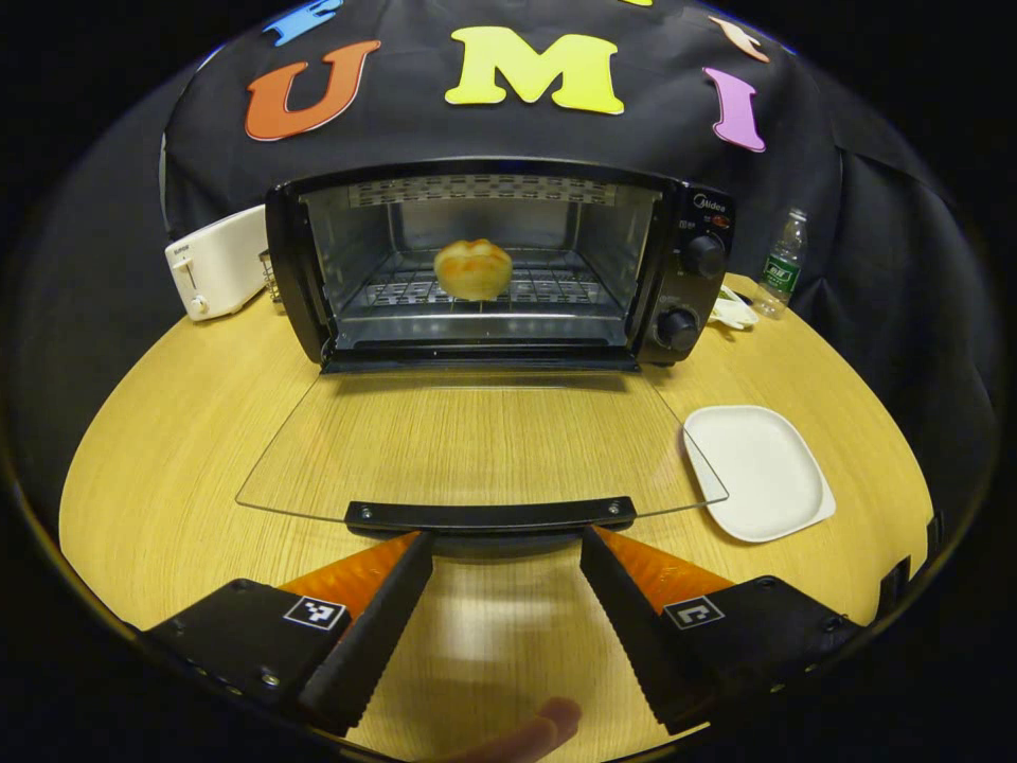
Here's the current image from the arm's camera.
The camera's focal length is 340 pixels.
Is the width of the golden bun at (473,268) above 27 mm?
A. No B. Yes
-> B. Yes
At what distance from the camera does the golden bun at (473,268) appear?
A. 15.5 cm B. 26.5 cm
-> B. 26.5 cm
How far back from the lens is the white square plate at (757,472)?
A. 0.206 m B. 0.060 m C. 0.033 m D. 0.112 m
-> A. 0.206 m
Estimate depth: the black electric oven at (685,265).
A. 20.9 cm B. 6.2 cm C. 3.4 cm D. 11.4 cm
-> A. 20.9 cm
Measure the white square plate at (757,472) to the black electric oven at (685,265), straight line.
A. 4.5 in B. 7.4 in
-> B. 7.4 in
